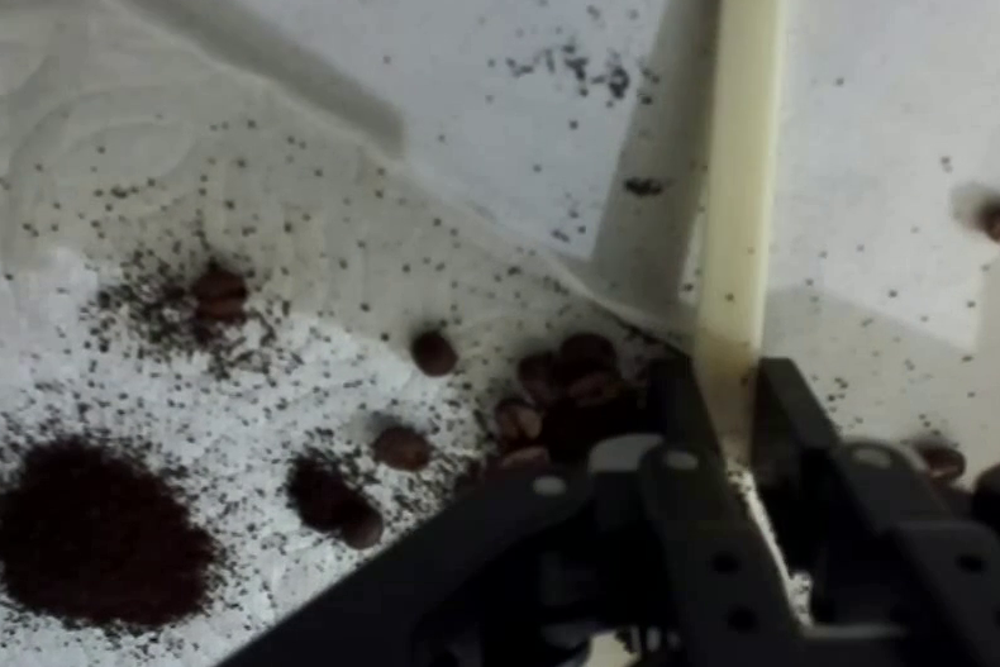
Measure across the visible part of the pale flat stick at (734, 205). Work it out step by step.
Real size ≈ 1.2 cm
Opposite edges: (702, 203), (773, 208)
Size in the image = √((773 − 702)² + (208 − 203)²) = 71 px
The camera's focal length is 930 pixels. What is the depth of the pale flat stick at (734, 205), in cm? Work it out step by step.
Depth = focal length × real size ÷ size in the image = 930 × 1.2 ÷ 71 = 15.7 cm
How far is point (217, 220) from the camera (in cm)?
16.2
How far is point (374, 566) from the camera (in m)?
0.104
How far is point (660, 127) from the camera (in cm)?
15.8
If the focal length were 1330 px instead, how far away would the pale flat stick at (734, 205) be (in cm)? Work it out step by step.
Depth = focal length × real size ÷ size in the image = 1330 × 1.2 ÷ 71 = 22.5 cm
